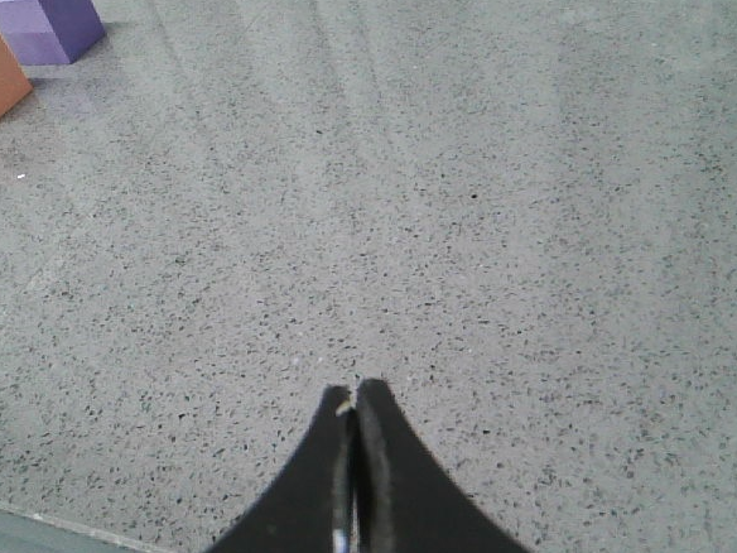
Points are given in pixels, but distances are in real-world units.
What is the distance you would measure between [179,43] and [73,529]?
433mm

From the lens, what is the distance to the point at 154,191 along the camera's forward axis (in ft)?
1.299

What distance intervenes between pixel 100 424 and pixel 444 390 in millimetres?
153

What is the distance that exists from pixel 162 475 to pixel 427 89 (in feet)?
0.997

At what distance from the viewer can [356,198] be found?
1.184 ft

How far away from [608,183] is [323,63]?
0.814 feet

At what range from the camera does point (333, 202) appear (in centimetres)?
36.2

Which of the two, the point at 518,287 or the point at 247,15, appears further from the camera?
the point at 247,15

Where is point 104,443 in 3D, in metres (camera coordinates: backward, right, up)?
(-0.270, -0.115, -0.072)

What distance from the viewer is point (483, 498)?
0.759 feet

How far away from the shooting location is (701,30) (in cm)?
43.2

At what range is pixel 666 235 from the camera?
1.008 feet

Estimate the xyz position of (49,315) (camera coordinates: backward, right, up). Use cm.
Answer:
(-33.1, -17.0, -2.0)

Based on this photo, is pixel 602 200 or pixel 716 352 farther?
pixel 602 200

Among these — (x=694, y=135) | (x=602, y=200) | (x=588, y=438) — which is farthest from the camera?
(x=694, y=135)

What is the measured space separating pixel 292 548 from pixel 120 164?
0.408 meters

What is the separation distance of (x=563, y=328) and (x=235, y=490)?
0.154 m

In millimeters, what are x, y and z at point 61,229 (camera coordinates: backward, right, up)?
(-383, -190, 29)

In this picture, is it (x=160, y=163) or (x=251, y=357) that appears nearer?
(x=251, y=357)

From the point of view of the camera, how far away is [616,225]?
0.317 metres

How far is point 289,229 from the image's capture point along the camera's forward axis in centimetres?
35.1

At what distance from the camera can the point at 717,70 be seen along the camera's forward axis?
39.7 centimetres

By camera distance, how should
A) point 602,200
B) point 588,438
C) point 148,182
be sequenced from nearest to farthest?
point 588,438
point 602,200
point 148,182
